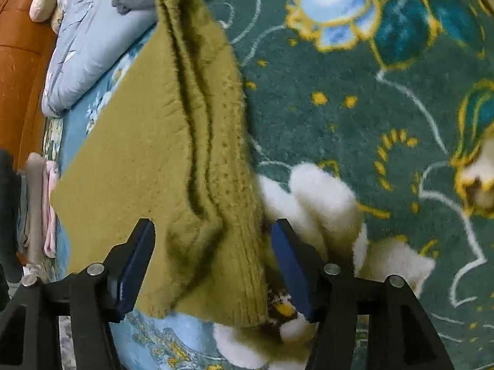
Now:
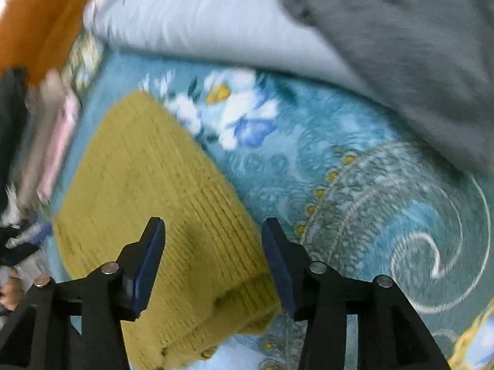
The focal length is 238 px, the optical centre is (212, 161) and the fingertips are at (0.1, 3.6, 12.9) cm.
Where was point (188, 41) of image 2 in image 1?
[96, 62]
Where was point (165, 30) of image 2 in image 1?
[85, 67]
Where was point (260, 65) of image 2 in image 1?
[128, 46]
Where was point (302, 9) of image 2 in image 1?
[122, 7]
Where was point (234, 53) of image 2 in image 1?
[117, 50]
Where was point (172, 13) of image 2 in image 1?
[86, 56]
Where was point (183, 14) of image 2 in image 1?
[91, 51]
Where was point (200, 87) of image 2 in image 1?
[111, 81]
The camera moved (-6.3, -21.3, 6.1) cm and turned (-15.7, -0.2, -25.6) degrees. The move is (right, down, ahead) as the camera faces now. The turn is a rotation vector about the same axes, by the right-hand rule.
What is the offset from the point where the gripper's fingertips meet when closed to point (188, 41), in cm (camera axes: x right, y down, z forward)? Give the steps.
In image 1: (96, 62)
Lens distortion: too large to triangulate
Depth ≈ 24.0 cm
Right of the camera ≈ -2.7 cm
Down from the camera ≈ -13.4 cm
Offset = (right, down, depth) − fingertips = (-2.7, -13.4, 24.0) − (0.1, 3.6, 12.9) = (-2.8, -17.0, 11.1) cm
Is that point where the fingertips would close? no
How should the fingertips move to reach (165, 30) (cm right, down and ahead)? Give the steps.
In image 1: (85, 67)
Lens distortion: too large to triangulate
Depth ≈ 26.8 cm
Right of the camera ≈ -6.0 cm
Down from the camera ≈ -16.9 cm
Offset = (right, down, depth) − fingertips = (-6.0, -16.9, 26.8) − (0.1, 3.6, 12.9) = (-6.1, -20.5, 13.9) cm
Is that point where the fingertips would close? no
